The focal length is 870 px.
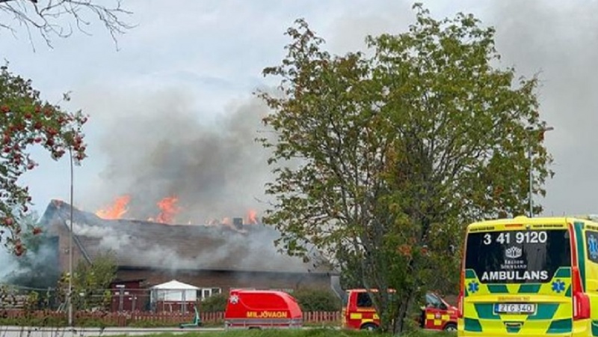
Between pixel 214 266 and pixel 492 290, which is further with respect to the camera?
pixel 214 266

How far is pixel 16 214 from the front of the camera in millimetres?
11664

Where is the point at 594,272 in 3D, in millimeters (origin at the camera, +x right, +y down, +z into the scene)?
(4584, 1617, 13516)

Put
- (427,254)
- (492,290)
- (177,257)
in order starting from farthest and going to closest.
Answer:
(177,257)
(427,254)
(492,290)

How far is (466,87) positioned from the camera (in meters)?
19.2

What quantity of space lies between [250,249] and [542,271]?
152ft

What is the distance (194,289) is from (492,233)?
33788 mm

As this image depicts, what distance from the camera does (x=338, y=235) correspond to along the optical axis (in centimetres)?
1955

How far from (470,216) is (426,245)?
118 cm

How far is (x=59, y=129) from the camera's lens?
10.2 meters

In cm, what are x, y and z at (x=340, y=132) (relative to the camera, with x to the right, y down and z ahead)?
(96, -84, 2023)

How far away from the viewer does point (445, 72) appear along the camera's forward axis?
1955 cm

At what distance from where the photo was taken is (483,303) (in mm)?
14008

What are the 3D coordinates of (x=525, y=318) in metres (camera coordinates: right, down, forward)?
(3.51, 2.32, 13.50)

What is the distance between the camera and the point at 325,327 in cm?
2175

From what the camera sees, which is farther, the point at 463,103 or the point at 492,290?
the point at 463,103

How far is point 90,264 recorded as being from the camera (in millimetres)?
48625

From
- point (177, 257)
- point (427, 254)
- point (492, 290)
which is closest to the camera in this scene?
point (492, 290)

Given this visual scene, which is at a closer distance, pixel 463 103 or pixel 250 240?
pixel 463 103

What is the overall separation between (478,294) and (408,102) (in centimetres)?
621

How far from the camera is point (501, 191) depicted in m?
19.6

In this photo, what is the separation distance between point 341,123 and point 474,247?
6.54 metres

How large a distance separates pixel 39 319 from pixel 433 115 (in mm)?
12133
